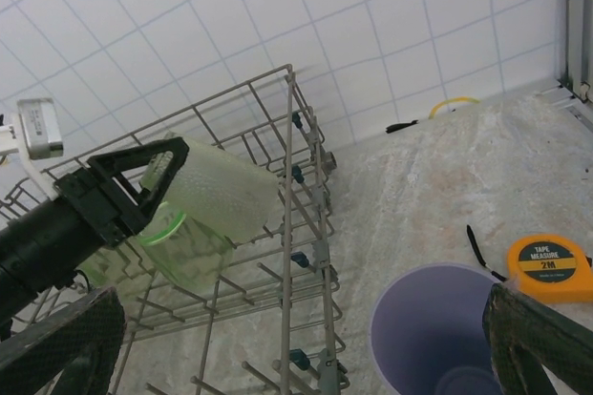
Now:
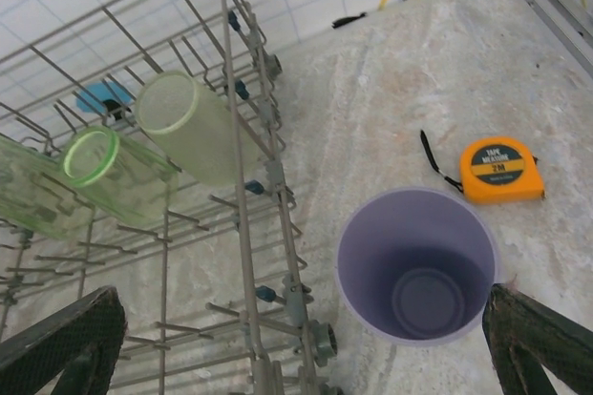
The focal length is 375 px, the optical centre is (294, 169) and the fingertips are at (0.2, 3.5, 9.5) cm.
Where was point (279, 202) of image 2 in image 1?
[322, 280]
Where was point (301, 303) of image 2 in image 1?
[335, 380]
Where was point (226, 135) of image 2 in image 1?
[279, 212]
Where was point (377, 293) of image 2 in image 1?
[417, 379]
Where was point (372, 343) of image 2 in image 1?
out of view
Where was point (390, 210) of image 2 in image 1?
[426, 286]
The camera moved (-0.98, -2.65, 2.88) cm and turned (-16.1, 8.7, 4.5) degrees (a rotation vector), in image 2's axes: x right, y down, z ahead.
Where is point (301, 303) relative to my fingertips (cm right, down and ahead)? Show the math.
In image 1: (335, 380)
Lens distortion: small
Corrected for the turn = (335, 380) rotated by (16.1, -8.7, -4.5) degrees = (287, 255)
Shift in y = 255 - 303 = -48 px
Pixels from centre = 255 - 169 = 86 px
Depth = (focal length · move down - pixels from centre · move ahead) / shift = (375 · (-2.65) - 86 · 2.88) / (-48) = (-993.75 - 247.68) / (-48) = -1241.43 / (-48) = 25.9 cm
Right of the camera = (x - centre x) · depth / focal length = (301 - 294) · 25.9 / 375 = 0.5 cm
Down from the camera = (y - centre y) · depth / focal length = (303 - 169) · 25.9 / 375 = 9.3 cm
Offset = (right, down, depth) - fingertips = (0.5, 9.3, 25.9) - (0.2, 3.5, 9.5) = (0.3, 5.8, 16.4) cm
Between the fingers? no
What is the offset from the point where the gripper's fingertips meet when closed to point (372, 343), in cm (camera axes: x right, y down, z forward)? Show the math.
In image 1: out of view, so can't triangulate
Depth by eye ≈ 30.4 cm
Right of the camera = (x - centre x) · depth / focal length = (372 - 294) · 30.4 / 375 = 6.3 cm
Down from the camera = (y - centre y) · depth / focal length = (343 - 169) · 30.4 / 375 = 14.1 cm
Offset = (right, down, depth) - fingertips = (6.3, 14.1, 30.4) - (0.2, 3.5, 9.5) = (6.1, 10.6, 20.9) cm
Between the fingers? no
